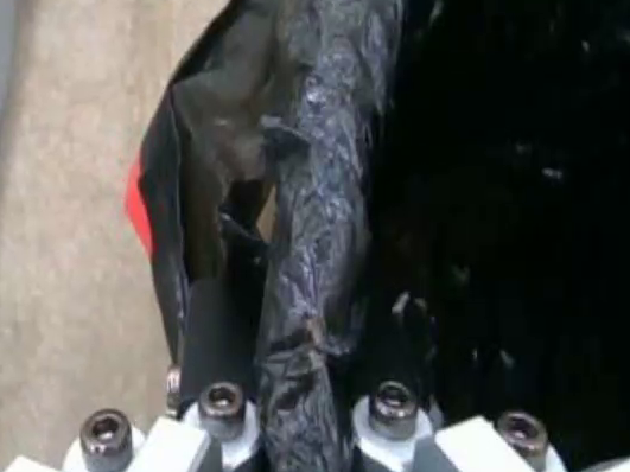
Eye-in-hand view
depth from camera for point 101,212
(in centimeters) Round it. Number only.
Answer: 50
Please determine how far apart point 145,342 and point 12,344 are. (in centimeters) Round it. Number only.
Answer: 12
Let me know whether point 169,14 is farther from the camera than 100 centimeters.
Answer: no
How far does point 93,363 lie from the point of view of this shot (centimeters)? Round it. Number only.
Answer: 45
